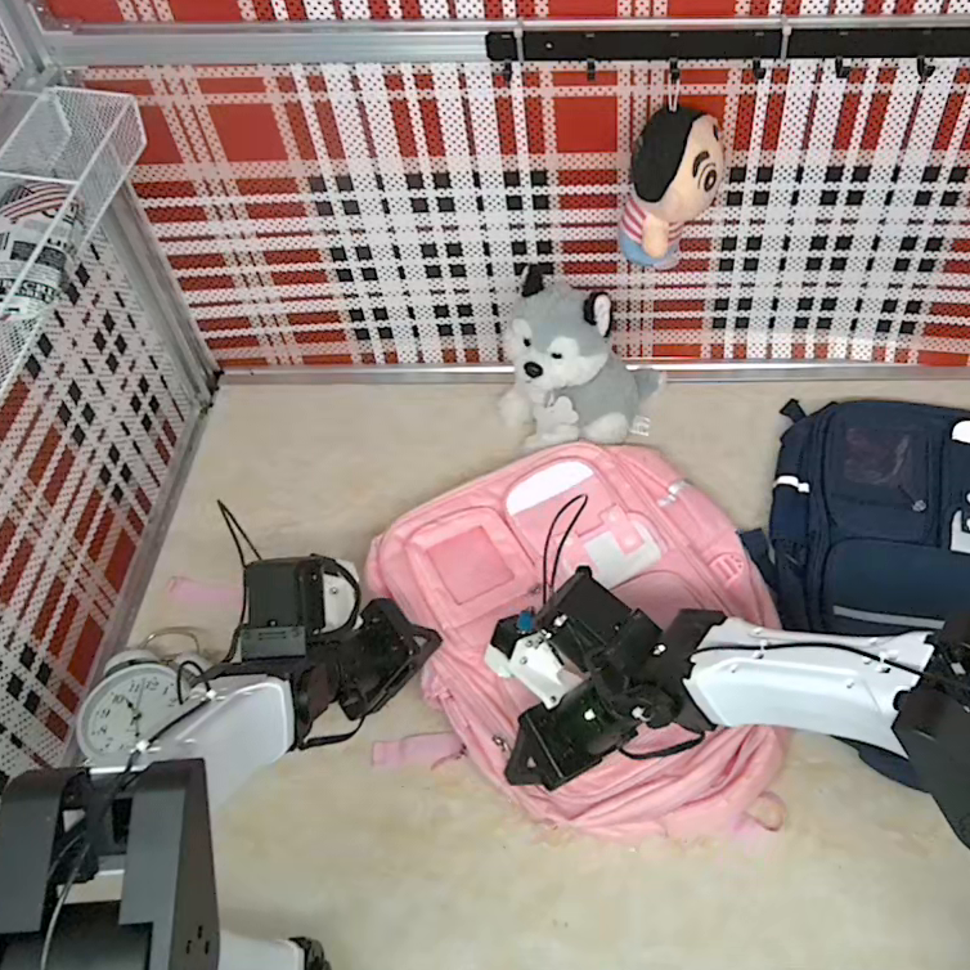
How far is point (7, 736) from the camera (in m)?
0.88
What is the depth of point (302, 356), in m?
1.28
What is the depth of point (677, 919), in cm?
81.7
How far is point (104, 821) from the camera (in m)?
0.48
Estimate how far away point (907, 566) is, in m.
1.01
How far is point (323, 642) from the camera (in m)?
0.79
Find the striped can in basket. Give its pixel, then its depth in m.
(26, 254), 0.750 m
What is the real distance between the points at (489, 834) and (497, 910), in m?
0.07
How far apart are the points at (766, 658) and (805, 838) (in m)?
0.33
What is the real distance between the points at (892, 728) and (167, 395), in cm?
103.7
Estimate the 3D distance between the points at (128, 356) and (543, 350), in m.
0.50
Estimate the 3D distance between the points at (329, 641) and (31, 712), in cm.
35.6
